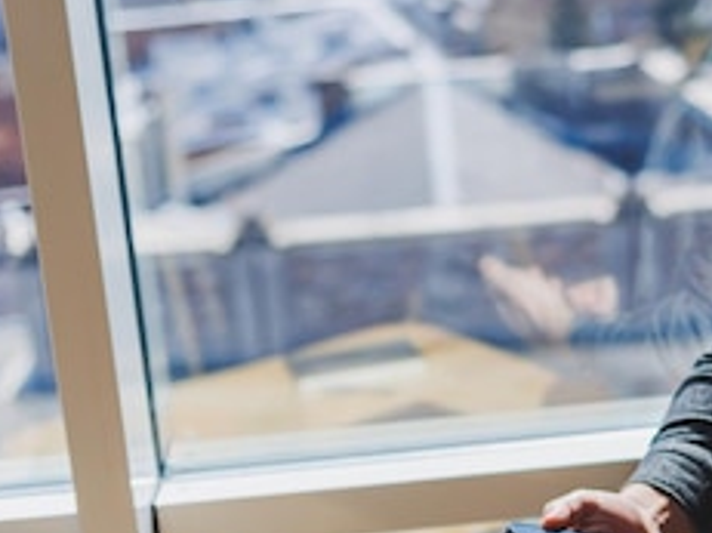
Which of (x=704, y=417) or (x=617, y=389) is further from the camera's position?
(x=617, y=389)

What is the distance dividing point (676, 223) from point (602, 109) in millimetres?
167

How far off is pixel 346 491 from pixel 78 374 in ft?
1.10

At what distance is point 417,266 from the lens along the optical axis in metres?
1.88

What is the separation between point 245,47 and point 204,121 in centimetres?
10

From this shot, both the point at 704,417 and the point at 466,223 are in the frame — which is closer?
the point at 704,417

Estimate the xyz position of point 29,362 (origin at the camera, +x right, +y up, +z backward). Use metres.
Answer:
(-0.38, -0.11, -1.88)

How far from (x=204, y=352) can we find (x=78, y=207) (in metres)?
0.33

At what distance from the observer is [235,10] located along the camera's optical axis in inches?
71.4

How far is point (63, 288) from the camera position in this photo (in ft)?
5.48

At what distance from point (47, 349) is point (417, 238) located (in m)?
0.45

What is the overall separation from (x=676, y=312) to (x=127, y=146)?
26.9 inches

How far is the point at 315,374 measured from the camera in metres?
1.91

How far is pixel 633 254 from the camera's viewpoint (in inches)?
73.7

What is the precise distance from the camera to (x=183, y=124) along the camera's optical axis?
184cm

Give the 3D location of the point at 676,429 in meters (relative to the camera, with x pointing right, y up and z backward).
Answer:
(0.32, -0.16, -1.56)

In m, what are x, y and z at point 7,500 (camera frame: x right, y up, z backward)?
(-0.40, -0.27, -1.88)

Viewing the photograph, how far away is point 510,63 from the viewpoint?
1821mm

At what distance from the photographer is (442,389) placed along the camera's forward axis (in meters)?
1.91

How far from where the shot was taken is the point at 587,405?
1.91 m
